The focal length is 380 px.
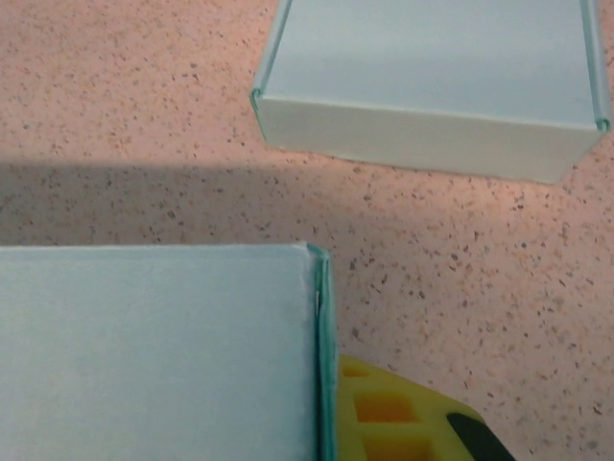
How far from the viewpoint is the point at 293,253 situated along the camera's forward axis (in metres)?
0.060

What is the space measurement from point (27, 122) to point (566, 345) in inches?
12.47

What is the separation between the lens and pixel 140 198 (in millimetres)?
203

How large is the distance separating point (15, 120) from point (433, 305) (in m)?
0.269

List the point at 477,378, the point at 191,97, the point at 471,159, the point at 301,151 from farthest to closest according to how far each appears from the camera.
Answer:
the point at 191,97 > the point at 301,151 > the point at 471,159 > the point at 477,378

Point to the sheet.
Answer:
[324, 345]

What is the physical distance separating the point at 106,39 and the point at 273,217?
0.606 ft

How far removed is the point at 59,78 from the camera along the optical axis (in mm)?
245

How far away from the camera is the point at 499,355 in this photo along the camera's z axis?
158 millimetres

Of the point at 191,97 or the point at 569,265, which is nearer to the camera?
the point at 569,265

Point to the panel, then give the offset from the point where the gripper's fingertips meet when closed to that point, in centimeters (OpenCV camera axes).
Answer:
[153,345], offset (-2.3, -1.9, -4.1)

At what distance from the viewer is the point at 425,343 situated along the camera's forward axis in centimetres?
16.3

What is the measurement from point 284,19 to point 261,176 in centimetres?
8.0

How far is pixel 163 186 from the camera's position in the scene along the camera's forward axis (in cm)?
20.5

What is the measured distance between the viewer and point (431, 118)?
0.528ft

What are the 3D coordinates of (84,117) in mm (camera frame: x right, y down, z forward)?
(-138, -72, 229)

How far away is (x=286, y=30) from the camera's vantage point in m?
0.186

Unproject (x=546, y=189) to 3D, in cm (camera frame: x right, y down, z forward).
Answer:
(11.9, -2.2, 18.6)

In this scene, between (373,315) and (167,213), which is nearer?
(373,315)

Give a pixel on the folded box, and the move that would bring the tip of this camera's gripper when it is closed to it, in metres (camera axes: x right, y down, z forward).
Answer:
(427,77), offset (0.051, -0.104, 0.073)
